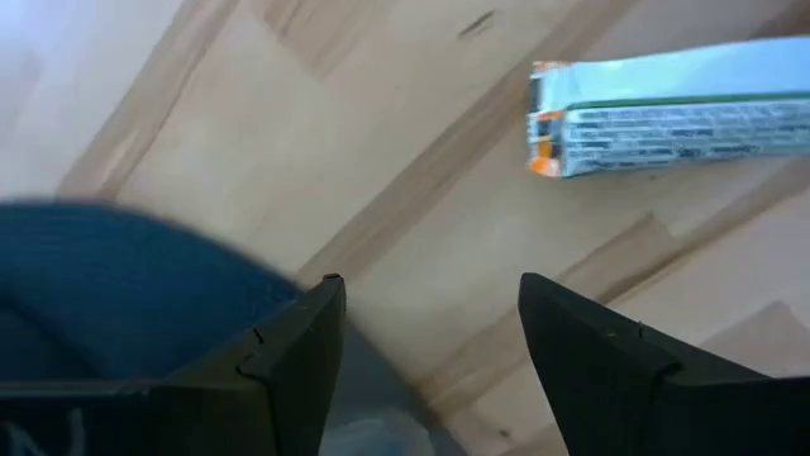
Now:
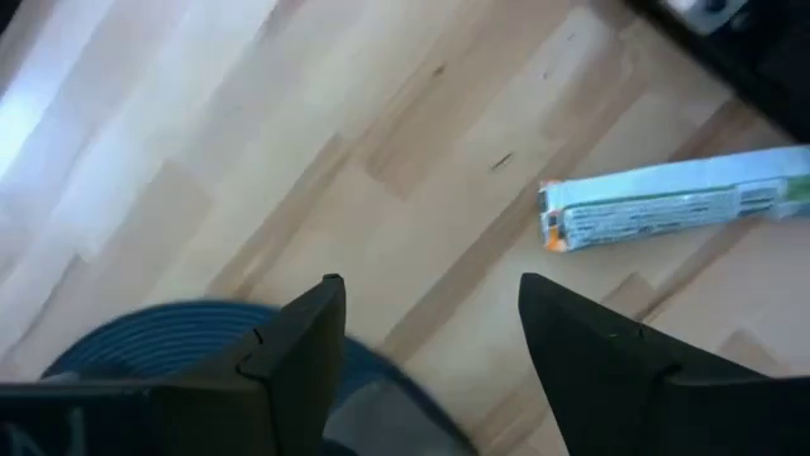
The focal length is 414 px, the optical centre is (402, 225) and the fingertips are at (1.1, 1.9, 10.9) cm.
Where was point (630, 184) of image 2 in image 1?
[682, 75]
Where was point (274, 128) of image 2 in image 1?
out of view
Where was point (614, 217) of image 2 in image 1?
[645, 129]
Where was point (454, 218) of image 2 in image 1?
[401, 109]
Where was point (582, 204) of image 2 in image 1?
[597, 104]
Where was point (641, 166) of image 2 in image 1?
[706, 44]
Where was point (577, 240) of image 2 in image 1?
[579, 161]
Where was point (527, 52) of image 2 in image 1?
out of view
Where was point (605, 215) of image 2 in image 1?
[631, 126]
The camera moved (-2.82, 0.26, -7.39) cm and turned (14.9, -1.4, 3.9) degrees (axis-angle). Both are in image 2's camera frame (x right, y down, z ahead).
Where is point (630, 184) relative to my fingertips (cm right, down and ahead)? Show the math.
Same point in image 1: (682, 75)
Lens distortion: small
Corrected for the turn = (682, 75) rotated by (-14.9, 1.4, -3.9) degrees = (672, 169)
Disparity in x = 672 − 630 = 42 px
Pixels from centre = 672 − 402 = 270 px
Depth = (focal length × move right − pixels from centre × move ahead) ÷ disparity = (414 × (-2.82) − 270 × (-7.39)) ÷ 42 = (-1167.48 − (-1995.3)) ÷ 42 = 827.82 ÷ 42 = 19.7 cm
Right of the camera = (x − centre x) × depth ÷ focal length = (630 − 402) × 19.7 ÷ 414 = 10.8 cm
Down from the camera = (y − centre y) × depth ÷ focal length = (184 − 225) × 19.7 ÷ 414 = -2.0 cm
From the fingertips = (right, down, depth) − fingertips = (10.8, -2.0, 19.7) − (1.1, 1.9, 10.9) = (9.7, -3.9, 8.8) cm
Would the fingertips close on that exact spot? no
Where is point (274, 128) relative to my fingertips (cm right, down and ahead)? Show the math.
Same point in image 1: out of view, so can't triangulate
Estimated depth ≈ 24.3 cm
Right of the camera = (x − centre x) × depth ÷ focal length = (274 − 402) × 24.3 ÷ 414 = -7.5 cm
Down from the camera = (y − centre y) × depth ÷ focal length = (128 − 225) × 24.3 ÷ 414 = -5.7 cm
From the fingertips = (right, down, depth) − fingertips = (-7.5, -5.7, 24.3) − (1.1, 1.9, 10.9) = (-8.6, -7.6, 13.4) cm
Would the fingertips close on that exact spot? no
